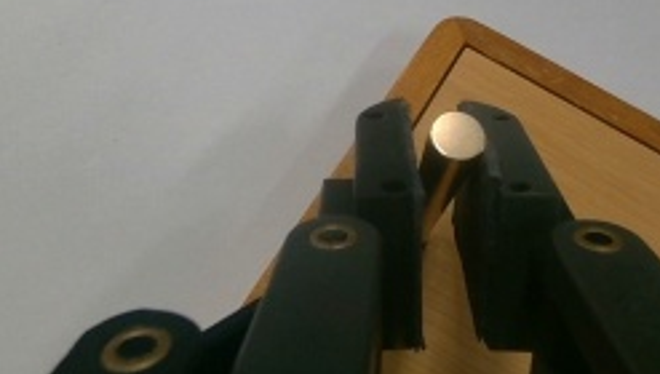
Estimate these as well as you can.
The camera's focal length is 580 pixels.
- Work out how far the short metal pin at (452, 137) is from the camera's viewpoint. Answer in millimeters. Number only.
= 86
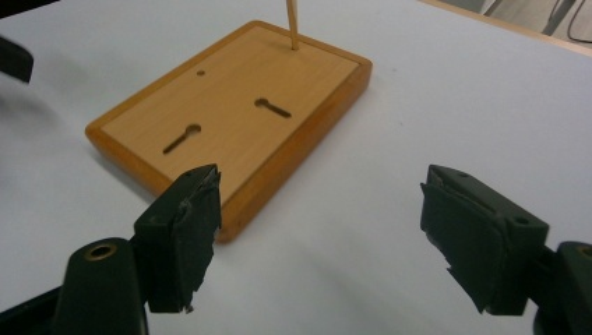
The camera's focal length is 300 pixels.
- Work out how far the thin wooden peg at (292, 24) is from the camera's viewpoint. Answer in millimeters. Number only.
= 227
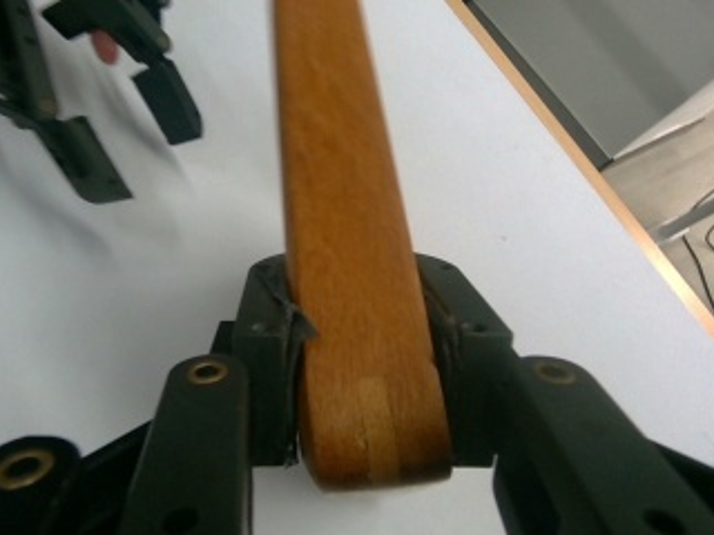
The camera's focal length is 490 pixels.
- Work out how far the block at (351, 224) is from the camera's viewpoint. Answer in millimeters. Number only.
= 93
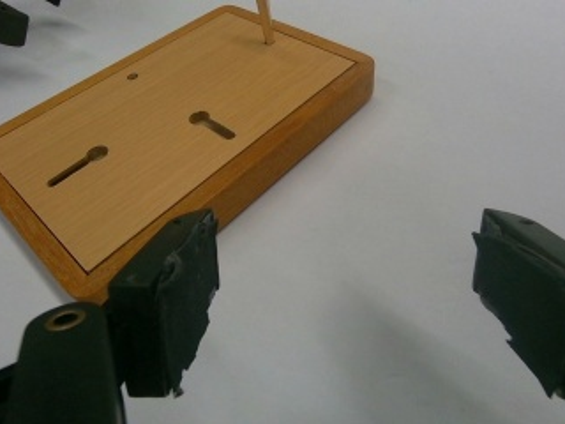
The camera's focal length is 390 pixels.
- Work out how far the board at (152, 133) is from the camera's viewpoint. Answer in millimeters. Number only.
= 181
